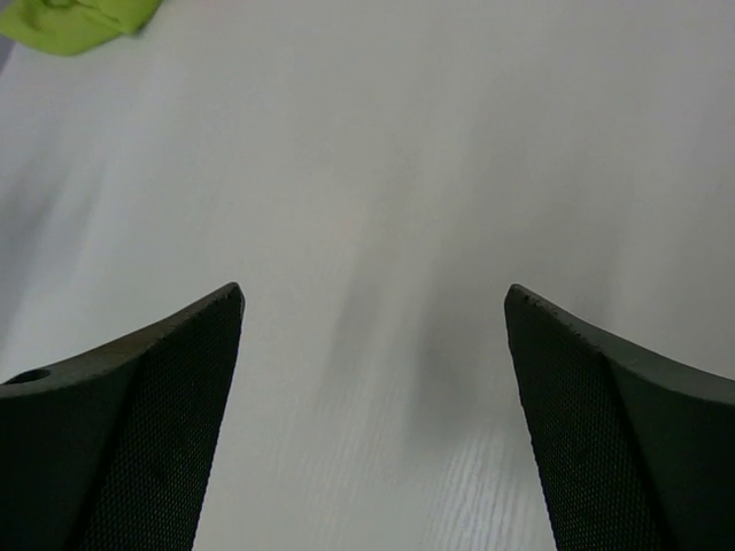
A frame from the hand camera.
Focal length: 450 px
### How far is the spot at pixel (121, 454) from where the picture was taken in centimeters? No need to be exact. Tell me briefly.
I'd estimate 7 cm.

### How far off is the spot at pixel (314, 327) from the spot at pixel (705, 256) in centimeters? No need to be exact. Tell me briefly.
Roughly 24 cm.

### For this image, is the spot at pixel (517, 279) less than 13 cm away from the camera?
No

### I'd like the distance from the camera to the spot at pixel (196, 441). Measure in centimeters. No need to be exact. Tell me briefly.
The depth is 10 cm.

### Is the spot at pixel (314, 327) less than 40 cm from the camera?
Yes

### Where along the depth axis is the spot at pixel (604, 475), counting from the camera in centimeters? No need to be exact. Tell me briefly.
The depth is 8 cm.

